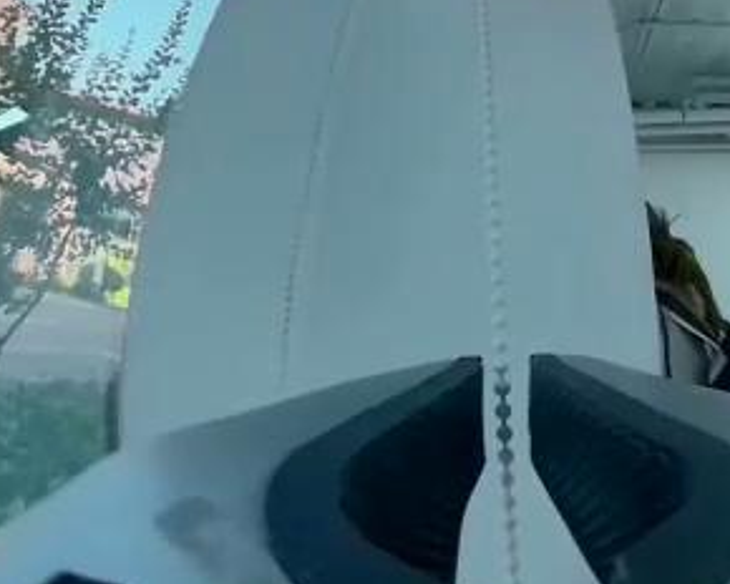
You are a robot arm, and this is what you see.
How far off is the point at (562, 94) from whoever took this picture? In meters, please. 0.19 m
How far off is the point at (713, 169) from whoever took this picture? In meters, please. 1.84 m
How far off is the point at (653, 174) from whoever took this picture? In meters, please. 2.06 m
